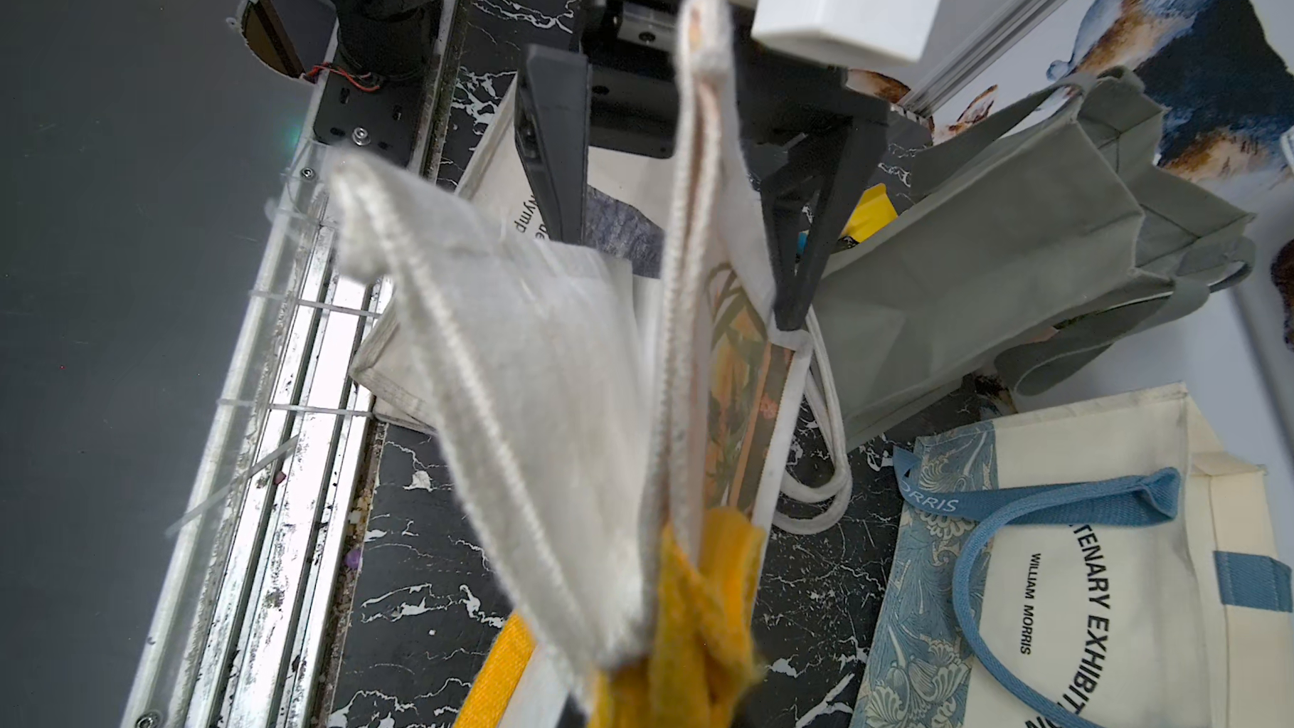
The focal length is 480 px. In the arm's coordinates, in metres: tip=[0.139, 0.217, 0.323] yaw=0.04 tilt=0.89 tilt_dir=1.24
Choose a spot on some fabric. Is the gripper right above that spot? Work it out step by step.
Fabric: at (666, 703)
Going straight down, the gripper lands at: (493, 570)
Gap right in the picture ≈ -0.015 m (measured in the arm's xy plane; from this camera angle, the point appears right of the landing spot)
Gap up in the picture ≈ -0.001 m
Picture right, in the arm's axes = (cos(yaw), sin(yaw)) = (cos(0.04), sin(0.04)) = (0.999, 0.040)
Picture up, in the arm's axes = (-sin(yaw), cos(yaw)) = (-0.040, 0.999)
Move = gap right * picture right + gap up * picture up = -0.015 * (0.999, 0.040) + (-0.001) * (-0.040, 0.999) = (-0.015, -0.002) m
New position = tip + move = (0.139, 0.217) + (-0.015, -0.002) = (0.124, 0.215) m
Distance to move = sqrt((-0.015)^2 + (-0.002)^2) = 0.015 m
Lined up (within 0.02 m)? 0.015 < 0.02, so yes
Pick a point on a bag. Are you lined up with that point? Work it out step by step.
Bag: at (1126, 679)
Going straight down, the gripper lands at: (493, 570)
Gap right in the picture ≈ 0.369 m
Gap up in the picture ≈ -0.053 m
Picture right, in the arm's axes = (cos(yaw), sin(yaw)) = (cos(0.04), sin(0.04)) = (0.999, 0.040)
Picture up, in the arm's axes = (-sin(yaw), cos(yaw)) = (-0.040, 0.999)
Move = gap right * picture right + gap up * picture up = 0.369 * (0.999, 0.040) + (-0.053) * (-0.040, 0.999) = (0.371, -0.038) m
New position = tip + move = (0.139, 0.217) + (0.371, -0.038) = (0.510, 0.179) m
Distance to move = sqrt(0.371^2 + (-0.038)^2) = 0.373 m
Lined up (within 0.02 m)? 0.373 >= 0.02, so no
